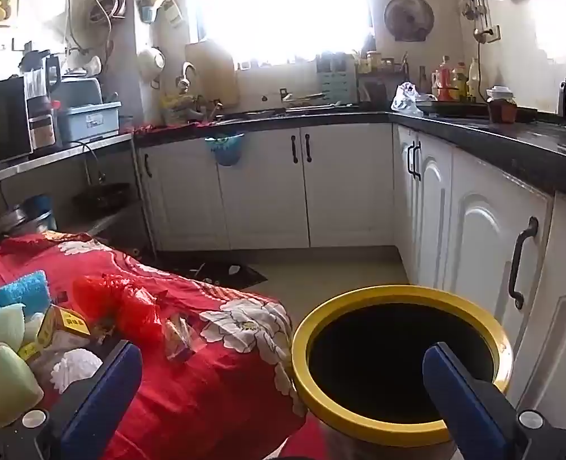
point 208,360-to-point 72,261 depth gap: 0.23 metres
point 148,381 or point 89,8 nearer camera: point 148,381
camera range to point 362,252: 1.68 metres
